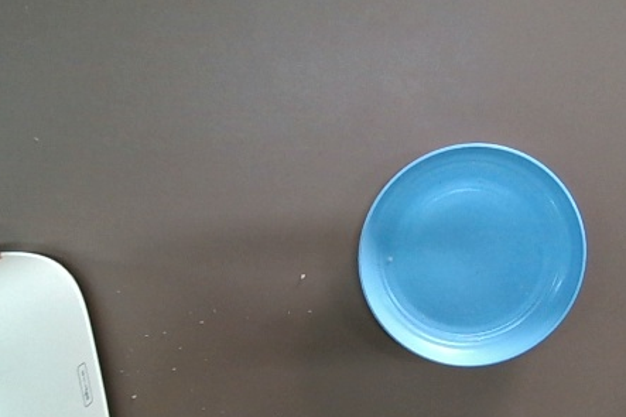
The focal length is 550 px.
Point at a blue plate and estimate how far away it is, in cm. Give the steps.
Location: (472, 250)
Opposite edges: (359, 255), (585, 255)
Size in the image = 585 - 359 = 226 px
Physical size: about 19.7 cm
Depth = focal length * physical size / size in the image = 550 * 19.7 / 226 = 47.9 cm
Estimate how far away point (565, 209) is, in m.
0.471
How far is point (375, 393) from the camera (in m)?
0.521
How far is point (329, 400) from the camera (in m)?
0.521
